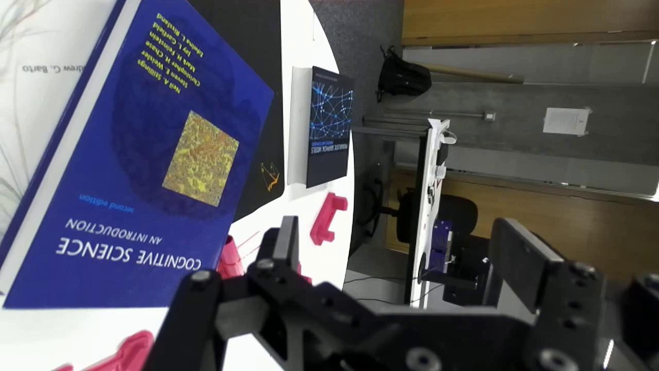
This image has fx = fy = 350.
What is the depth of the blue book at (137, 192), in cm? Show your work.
Real size: about 25.2 cm
Endpoints: (83, 307), (215, 31)
Size in the image = sqrt((215 - 83)^2 + (307 - 31)^2) = 306 px
Depth = focal length * real size / size in the image = 350 * 25.2 / 306 = 28.8 cm
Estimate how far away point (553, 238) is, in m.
3.597
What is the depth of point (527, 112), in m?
3.048
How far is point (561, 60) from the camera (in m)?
3.262
